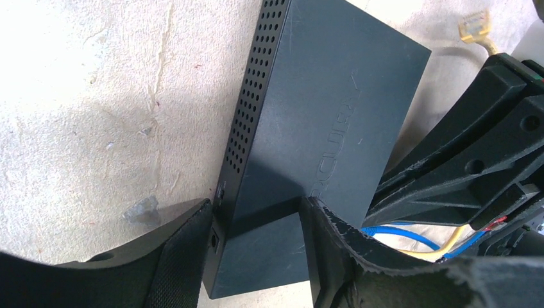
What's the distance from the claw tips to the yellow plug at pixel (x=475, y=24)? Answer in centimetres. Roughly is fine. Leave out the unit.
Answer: 21
